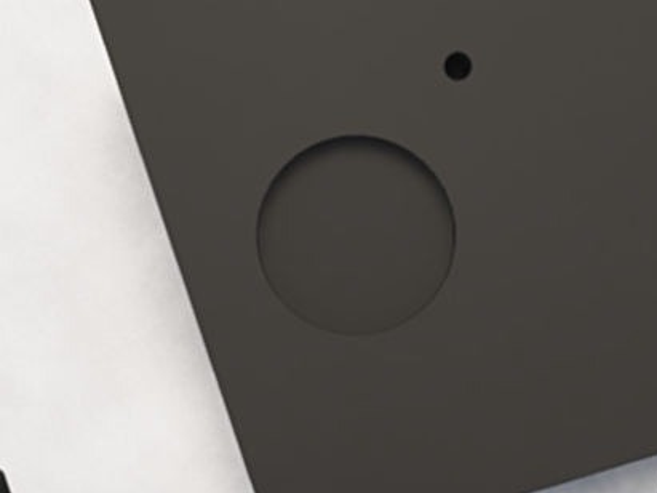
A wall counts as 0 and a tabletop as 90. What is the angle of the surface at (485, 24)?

approximately 90°

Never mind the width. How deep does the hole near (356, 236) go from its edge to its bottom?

approximately 4 millimetres

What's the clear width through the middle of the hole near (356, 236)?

approximately 41 millimetres

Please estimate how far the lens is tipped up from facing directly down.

approximately 2°

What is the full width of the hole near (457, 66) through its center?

approximately 6 millimetres

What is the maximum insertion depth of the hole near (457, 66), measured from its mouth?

approximately 8 millimetres

